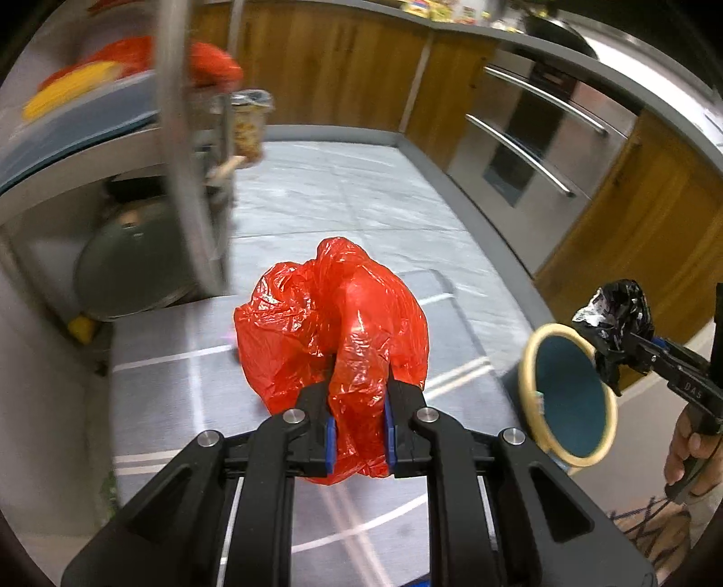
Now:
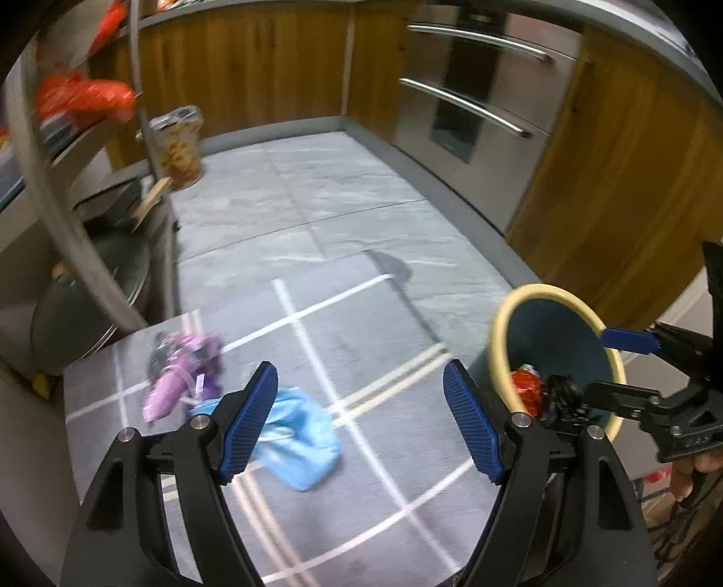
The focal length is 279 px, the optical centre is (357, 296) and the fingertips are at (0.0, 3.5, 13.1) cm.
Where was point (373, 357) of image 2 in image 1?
[436, 357]
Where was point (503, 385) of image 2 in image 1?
[529, 397]
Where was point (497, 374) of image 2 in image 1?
[525, 390]
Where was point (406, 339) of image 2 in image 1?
[461, 348]
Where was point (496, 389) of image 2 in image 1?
[523, 400]
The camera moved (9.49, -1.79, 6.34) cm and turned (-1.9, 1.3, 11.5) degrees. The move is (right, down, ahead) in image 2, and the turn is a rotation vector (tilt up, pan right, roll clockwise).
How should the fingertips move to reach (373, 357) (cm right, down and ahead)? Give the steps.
In image 1: (436, 357)
Lens distortion: too large to triangulate
Estimated depth ≈ 30.1 cm
Right of the camera = (x − centre x) × depth ÷ focal length = (373 − 357) × 30.1 ÷ 279 = 1.7 cm
Down from the camera = (y − centre y) × depth ÷ focal length = (357 − 296) × 30.1 ÷ 279 = 6.6 cm
From the fingertips = (right, down, depth) − fingertips = (1.7, 6.6, 30.1) − (0.0, 3.5, 13.1) = (1.7, 3.1, 17.0) cm
Would the fingertips close on that exact spot? no
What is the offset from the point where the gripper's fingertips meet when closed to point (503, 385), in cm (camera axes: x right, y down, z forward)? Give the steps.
In image 1: (529, 397)
Lens distortion: too large to triangulate
Estimated depth ≈ 25.4 cm
Right of the camera ≈ 15.4 cm
Down from the camera ≈ 9.5 cm
From the fingertips = (right, down, depth) − fingertips = (15.4, 9.5, 25.4) − (0.0, 3.5, 13.1) = (15.4, 6.0, 12.3) cm
Would the fingertips close on that exact spot? no
